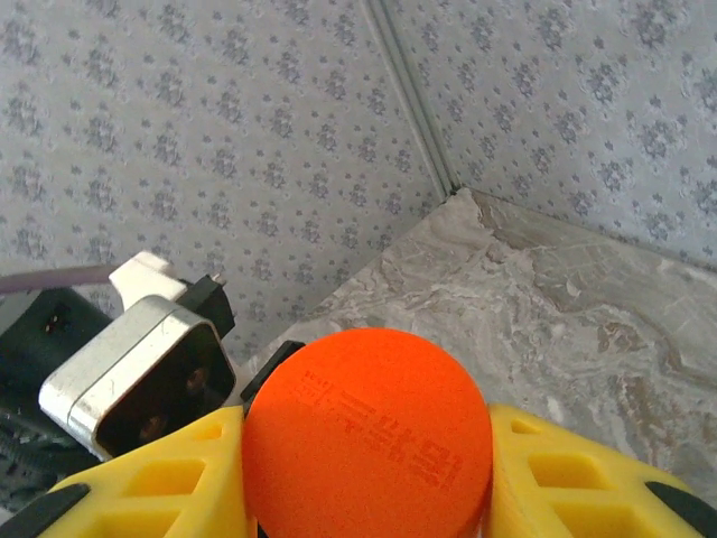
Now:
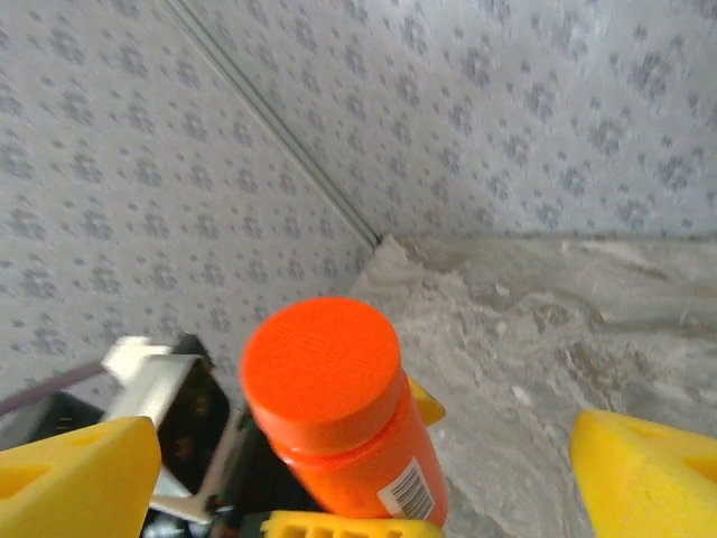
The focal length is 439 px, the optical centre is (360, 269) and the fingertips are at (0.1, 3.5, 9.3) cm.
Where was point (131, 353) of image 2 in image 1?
[141, 278]
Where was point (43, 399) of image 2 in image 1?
[37, 291]
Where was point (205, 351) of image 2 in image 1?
[227, 303]
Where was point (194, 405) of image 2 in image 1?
[185, 379]
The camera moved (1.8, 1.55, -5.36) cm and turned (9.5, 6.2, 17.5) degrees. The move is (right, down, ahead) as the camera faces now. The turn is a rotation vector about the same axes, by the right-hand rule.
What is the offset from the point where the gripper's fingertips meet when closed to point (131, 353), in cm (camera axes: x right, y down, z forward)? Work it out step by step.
Match in image 1: (141, 278)
Lens distortion: small
Without the rotation = (141, 278) rotated by (-9.5, -6.2, -17.5) degrees = (97, 434)
Disparity in y = 434 − 353 = 81 px
Pixels from centre = 434 − 269 = 165 px
Depth = (focal length × move down − pixels from centre × move ahead) / disparity = (439 × 1.55 − 165 × (-5.36)) / 81 = (680.45 − (-884.4)) / 81 = 1564.85 / 81 = 19.3 cm
Right of the camera = (x − centre x) × depth / focal length = (131 − 360) × 19.3 / 439 = -10.1 cm
Down from the camera = (y − centre y) × depth / focal length = (353 − 269) × 19.3 / 439 = 3.7 cm
Offset = (right, down, depth) − fingertips = (-10.1, 3.7, 19.3) − (0.1, 3.5, 9.3) = (-10.2, 0.2, 10.0) cm
Between the fingers? no
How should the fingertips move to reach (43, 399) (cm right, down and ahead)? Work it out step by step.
Match in image 1: (37, 291)
Lens distortion: small
Without the rotation = (37, 291) rotated by (-9.5, -6.2, -17.5) degrees = (-22, 489)
Disparity in y = 489 − 399 = 90 px
Pixels from centre = 489 − 269 = 220 px
Depth = (focal length × move down − pixels from centre × move ahead) / disparity = (439 × 1.55 − 220 × (-5.36)) / 90 = (680.45 − (-1179.2)) / 90 = 1859.65 / 90 = 20.7 cm
Right of the camera ≈ -15.2 cm
Down from the camera ≈ 6.2 cm
Offset = (right, down, depth) − fingertips = (-15.2, 6.2, 20.7) − (0.1, 3.5, 9.3) = (-15.3, 2.7, 11.4) cm
Between the fingers? no
